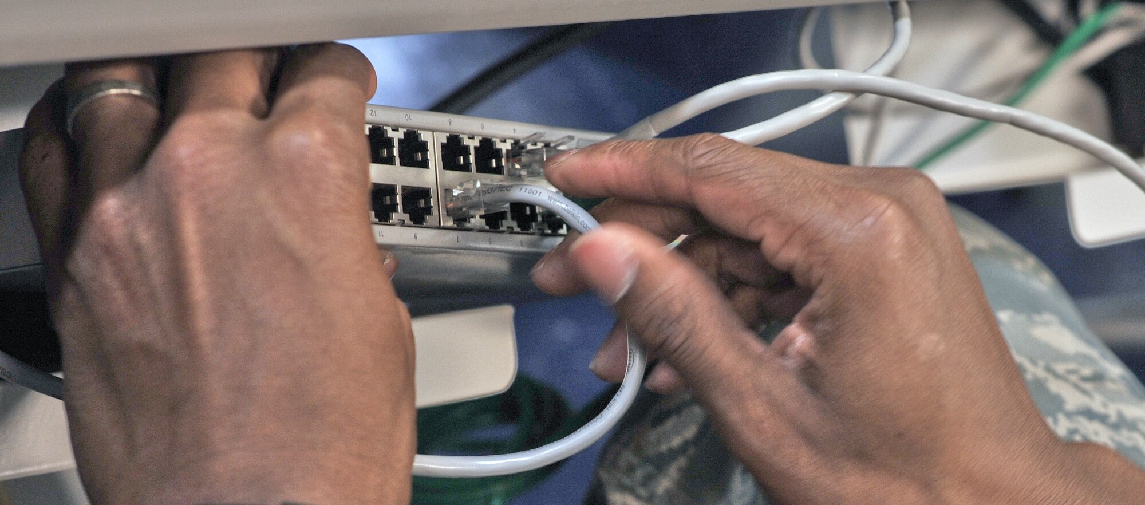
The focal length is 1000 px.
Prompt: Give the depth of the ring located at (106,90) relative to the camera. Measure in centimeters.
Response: 22.9

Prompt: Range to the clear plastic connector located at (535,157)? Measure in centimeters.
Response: 29.3

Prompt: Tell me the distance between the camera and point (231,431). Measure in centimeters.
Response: 22.1

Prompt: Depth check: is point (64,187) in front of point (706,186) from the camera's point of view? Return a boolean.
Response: True

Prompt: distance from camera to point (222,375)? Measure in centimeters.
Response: 22.3

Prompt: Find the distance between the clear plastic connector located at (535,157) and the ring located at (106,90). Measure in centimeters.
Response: 11.6

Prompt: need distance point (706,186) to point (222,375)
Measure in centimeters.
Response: 13.9

